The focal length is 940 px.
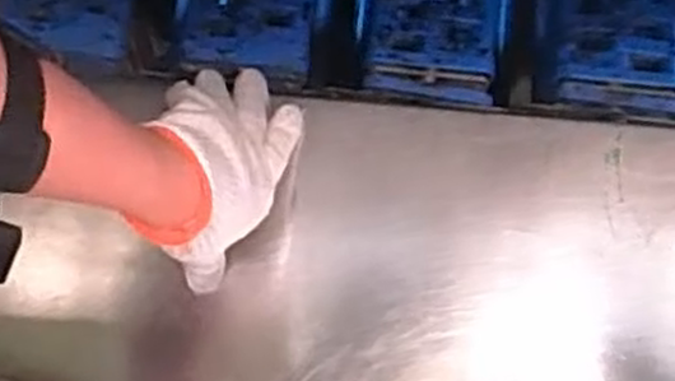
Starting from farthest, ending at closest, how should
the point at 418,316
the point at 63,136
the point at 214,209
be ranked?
the point at 418,316, the point at 214,209, the point at 63,136

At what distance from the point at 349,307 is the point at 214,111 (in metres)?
0.157

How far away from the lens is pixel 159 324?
63.8cm

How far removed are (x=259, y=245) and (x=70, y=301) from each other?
0.429 ft

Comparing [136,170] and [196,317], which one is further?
[196,317]

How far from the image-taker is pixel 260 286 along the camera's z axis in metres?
0.640

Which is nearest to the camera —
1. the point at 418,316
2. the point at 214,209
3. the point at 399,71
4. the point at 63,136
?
the point at 63,136

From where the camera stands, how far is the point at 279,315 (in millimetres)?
632

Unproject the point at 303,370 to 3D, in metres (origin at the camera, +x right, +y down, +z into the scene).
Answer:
(-0.022, 0.118, 0.618)

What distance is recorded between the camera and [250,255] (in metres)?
0.645

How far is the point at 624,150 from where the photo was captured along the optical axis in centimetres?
64.5

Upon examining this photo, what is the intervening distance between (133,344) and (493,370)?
240 mm

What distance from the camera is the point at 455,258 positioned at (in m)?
0.632

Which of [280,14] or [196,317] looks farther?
[280,14]

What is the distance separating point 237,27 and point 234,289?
0.206m

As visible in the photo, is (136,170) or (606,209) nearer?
(136,170)

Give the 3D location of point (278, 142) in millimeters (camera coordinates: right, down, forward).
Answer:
(-39, -32, 638)

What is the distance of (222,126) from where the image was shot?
57.4 cm

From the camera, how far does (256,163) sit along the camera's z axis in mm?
600

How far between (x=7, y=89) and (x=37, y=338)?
26.7 centimetres

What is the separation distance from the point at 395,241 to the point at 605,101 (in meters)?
0.192

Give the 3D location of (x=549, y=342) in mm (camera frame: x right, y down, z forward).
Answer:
(138, 99, 606)

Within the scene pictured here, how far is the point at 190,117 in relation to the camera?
563 millimetres
